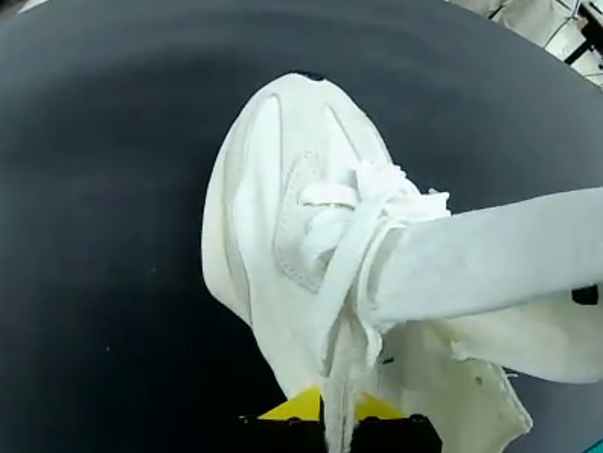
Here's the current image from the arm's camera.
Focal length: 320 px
Which has the larger distance to the camera, pixel (395, 9) or pixel (216, 77)?
That would be pixel (395, 9).
Along the viewing direction, how far away is pixel (142, 229)?
Its depth is about 21.5 cm.
How far from the camera would you say pixel (233, 211) is?
I'd say 13.1 cm.
Along the viewing direction, how far away is pixel (89, 255)?
Depth: 20.3 cm.
Please verify whether the lens is less than 10 cm from pixel (245, 46). Yes or no?
No.
